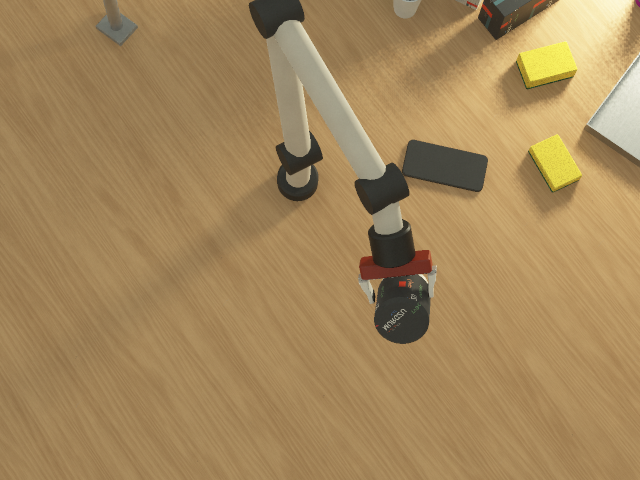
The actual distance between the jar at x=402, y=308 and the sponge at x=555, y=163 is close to 0.59 metres.
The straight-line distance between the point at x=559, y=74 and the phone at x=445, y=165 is 0.30 metres.
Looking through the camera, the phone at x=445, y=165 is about 2.39 metres away.
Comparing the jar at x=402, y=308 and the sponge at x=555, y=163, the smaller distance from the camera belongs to the jar.
